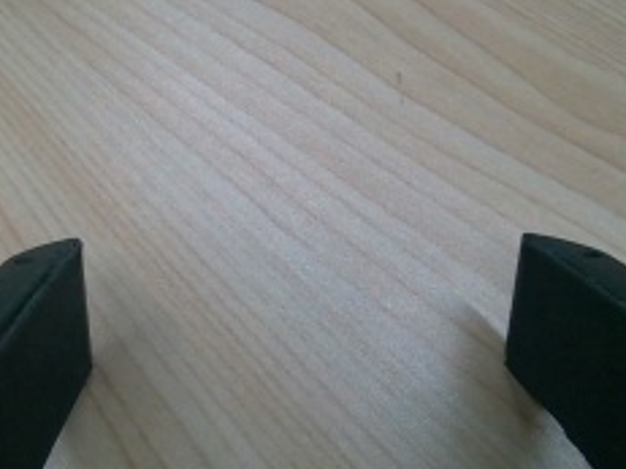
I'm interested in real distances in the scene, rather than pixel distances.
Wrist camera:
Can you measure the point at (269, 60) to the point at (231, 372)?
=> Approximately 7.6 centimeters
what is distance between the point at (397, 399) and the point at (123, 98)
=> Approximately 8.7 centimeters
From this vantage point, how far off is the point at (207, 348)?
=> Approximately 10.5 centimeters
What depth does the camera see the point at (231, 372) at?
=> Approximately 10.4 centimeters
